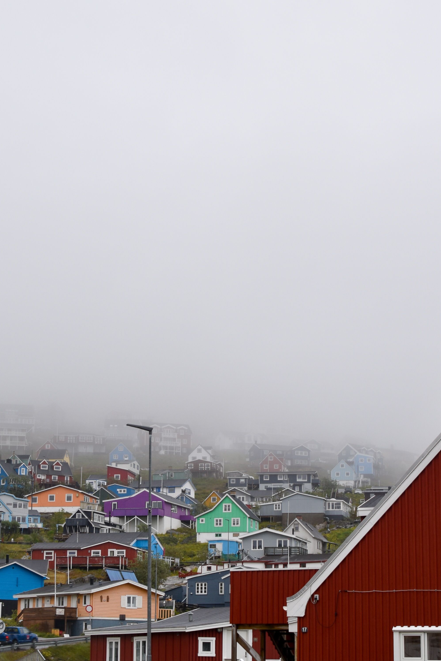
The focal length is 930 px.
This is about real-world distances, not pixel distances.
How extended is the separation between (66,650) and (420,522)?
47236mm

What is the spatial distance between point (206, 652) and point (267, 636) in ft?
13.9

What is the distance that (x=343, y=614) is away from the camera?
21346mm

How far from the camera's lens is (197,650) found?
44.7 meters

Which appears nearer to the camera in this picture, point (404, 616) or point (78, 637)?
point (404, 616)

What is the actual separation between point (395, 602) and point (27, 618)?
6478 centimetres

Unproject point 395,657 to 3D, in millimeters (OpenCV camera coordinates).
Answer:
(3832, 7182, 20391)

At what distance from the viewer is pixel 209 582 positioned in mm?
78253

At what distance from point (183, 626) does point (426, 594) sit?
26739 mm

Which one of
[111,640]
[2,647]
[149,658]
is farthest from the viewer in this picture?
[2,647]

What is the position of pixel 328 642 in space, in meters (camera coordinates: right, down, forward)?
(2.49, 7.19, 21.40)

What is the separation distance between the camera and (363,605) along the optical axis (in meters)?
21.1

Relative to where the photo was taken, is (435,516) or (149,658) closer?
(435,516)

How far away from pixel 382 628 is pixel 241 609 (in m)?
4.42

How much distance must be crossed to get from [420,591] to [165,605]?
6109cm

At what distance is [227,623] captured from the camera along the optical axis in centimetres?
4247

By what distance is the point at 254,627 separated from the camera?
2384 centimetres

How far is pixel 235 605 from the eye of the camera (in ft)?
78.4

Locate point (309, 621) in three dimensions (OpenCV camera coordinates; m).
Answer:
(2.09, 6.84, 21.81)

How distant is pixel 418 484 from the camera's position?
21125 mm

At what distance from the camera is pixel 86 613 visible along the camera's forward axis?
7711 cm

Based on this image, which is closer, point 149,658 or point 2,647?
point 149,658

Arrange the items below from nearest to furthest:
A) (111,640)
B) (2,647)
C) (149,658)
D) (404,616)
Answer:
(404,616)
(149,658)
(111,640)
(2,647)
